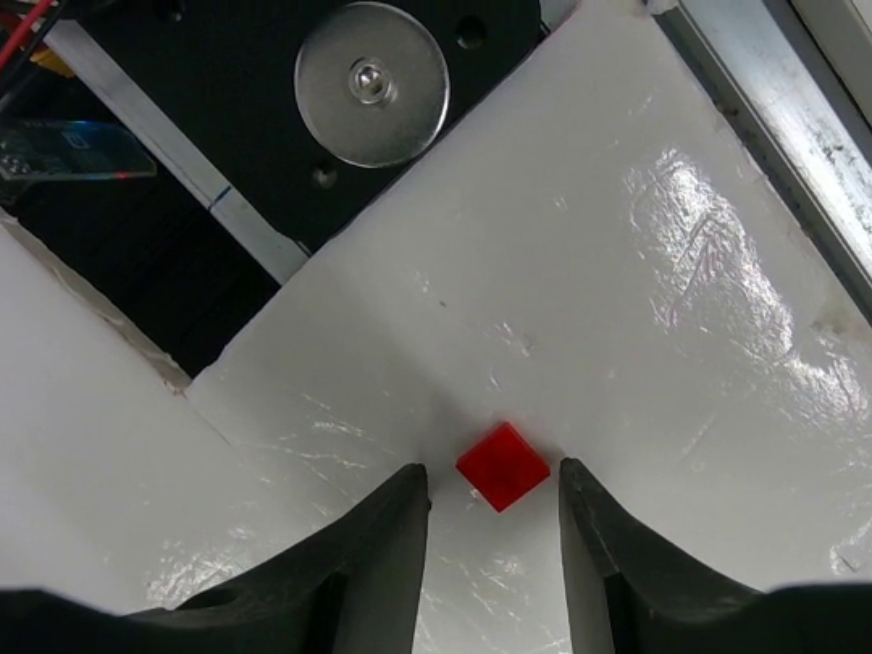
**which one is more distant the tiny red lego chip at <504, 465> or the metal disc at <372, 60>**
tiny red lego chip

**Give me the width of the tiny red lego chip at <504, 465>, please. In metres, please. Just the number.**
0.017

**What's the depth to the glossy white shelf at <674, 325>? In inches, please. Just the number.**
5.8

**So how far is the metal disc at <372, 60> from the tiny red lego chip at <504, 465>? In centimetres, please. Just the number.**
9.0

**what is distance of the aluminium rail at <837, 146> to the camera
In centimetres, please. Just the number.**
15.7

